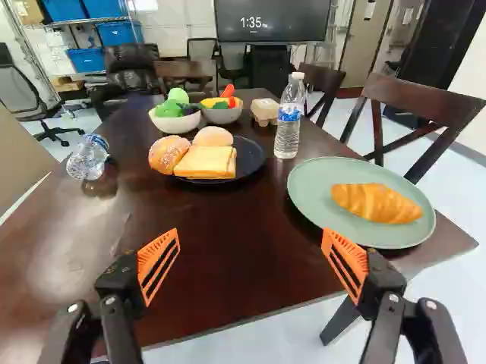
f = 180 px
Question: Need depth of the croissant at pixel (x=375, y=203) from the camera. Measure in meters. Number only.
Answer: 0.298

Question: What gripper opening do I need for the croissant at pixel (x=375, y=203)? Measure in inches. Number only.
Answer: 2.7

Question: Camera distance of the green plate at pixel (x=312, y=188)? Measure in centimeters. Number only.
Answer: 37.0

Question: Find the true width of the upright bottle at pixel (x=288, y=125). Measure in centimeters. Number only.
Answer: 5.2

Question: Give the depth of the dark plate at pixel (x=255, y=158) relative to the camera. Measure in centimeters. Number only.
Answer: 46.5

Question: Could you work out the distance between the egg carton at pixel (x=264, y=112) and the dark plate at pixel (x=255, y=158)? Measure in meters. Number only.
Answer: 0.246

